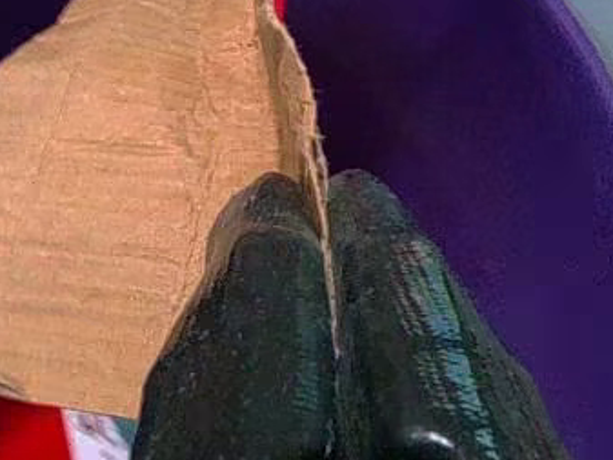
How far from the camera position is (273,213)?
0.268 feet

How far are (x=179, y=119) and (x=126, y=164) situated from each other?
0.01 meters

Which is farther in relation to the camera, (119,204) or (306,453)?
(119,204)

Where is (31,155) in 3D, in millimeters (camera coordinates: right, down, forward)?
(-59, -16, 153)

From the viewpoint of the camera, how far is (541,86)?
0.25 metres

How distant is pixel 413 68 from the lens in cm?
28.3

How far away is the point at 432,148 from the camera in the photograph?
11.82 inches

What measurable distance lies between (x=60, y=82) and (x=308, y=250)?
0.362ft

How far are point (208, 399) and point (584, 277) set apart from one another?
21.3 centimetres

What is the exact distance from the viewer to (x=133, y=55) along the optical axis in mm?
167

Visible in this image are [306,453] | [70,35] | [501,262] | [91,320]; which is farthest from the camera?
[501,262]

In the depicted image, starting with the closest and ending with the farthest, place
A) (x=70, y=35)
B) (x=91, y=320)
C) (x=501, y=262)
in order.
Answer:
(x=91, y=320) → (x=70, y=35) → (x=501, y=262)

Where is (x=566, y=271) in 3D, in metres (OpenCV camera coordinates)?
(0.086, 0.013, 0.258)

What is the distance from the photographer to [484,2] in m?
0.25

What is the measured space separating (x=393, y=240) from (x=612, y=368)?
18.4 cm

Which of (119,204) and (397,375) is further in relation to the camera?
(119,204)

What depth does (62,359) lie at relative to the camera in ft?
0.45

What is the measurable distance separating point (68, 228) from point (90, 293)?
0.01m

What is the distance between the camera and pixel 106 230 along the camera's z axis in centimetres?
14.6

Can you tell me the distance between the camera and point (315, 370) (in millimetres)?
64

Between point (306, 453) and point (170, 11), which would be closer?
point (306, 453)

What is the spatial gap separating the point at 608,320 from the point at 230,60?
15.2cm

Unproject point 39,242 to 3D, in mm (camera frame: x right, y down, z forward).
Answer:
(-54, 3, 146)
